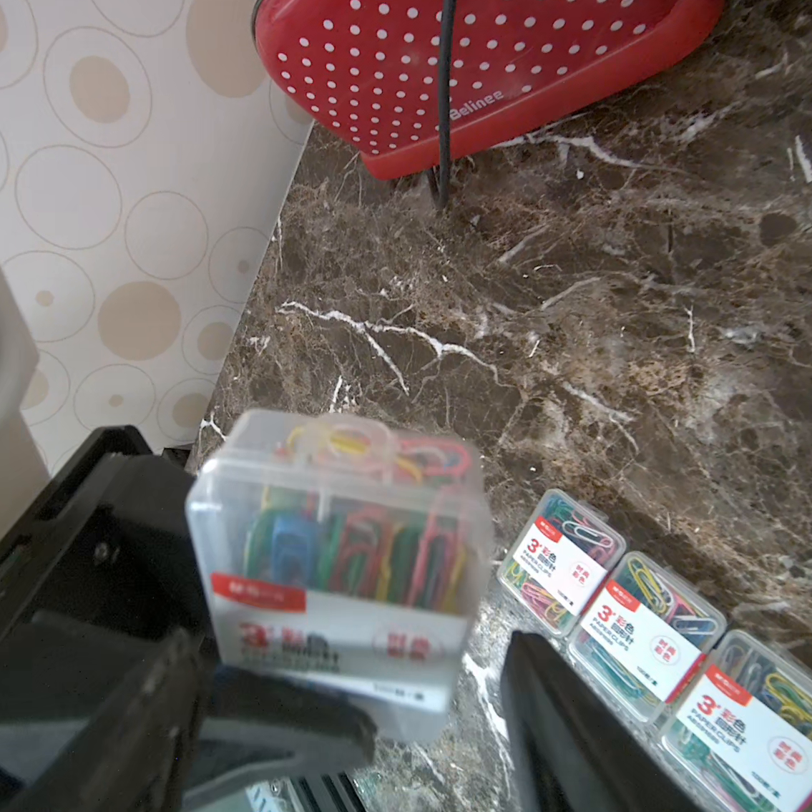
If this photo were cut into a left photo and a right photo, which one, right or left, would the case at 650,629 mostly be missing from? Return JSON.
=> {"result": "left"}
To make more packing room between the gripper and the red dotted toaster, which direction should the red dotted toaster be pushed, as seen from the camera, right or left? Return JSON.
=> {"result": "right"}
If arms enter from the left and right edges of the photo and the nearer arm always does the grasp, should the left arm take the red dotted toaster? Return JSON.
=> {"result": "no"}
